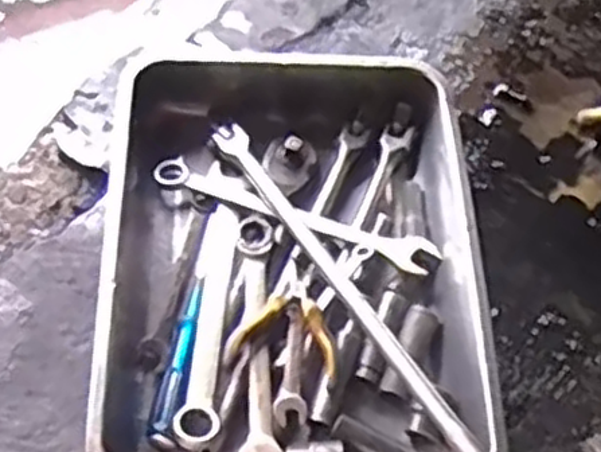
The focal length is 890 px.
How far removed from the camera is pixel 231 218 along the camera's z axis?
74.3cm

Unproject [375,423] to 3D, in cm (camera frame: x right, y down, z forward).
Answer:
(5.8, 15.1, 68.9)

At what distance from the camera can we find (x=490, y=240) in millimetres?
776

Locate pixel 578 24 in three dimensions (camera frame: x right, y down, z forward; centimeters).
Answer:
(27.3, -19.8, 89.5)

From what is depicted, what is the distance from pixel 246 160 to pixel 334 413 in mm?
230

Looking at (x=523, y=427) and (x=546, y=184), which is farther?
(x=546, y=184)

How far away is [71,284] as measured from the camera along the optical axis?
2.326 ft

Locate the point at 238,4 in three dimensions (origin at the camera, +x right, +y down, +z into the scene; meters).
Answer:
(-0.062, -0.221, 0.890)

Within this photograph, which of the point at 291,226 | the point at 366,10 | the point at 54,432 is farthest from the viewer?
the point at 366,10

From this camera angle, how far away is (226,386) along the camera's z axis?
668 millimetres

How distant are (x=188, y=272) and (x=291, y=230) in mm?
90

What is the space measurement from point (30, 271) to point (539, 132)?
472mm

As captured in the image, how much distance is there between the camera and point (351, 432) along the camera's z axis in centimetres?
66.5

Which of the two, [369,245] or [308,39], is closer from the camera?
[369,245]

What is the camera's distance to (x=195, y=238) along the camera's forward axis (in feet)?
2.424

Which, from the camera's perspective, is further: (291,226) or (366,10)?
(366,10)

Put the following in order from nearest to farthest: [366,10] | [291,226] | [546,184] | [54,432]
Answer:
[54,432], [291,226], [546,184], [366,10]

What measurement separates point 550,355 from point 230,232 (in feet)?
0.904

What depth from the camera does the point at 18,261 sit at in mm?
721

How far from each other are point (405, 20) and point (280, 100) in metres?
0.157

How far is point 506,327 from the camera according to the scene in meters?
0.731

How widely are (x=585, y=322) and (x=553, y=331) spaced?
0.029 meters

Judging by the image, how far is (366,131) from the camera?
79.5 centimetres
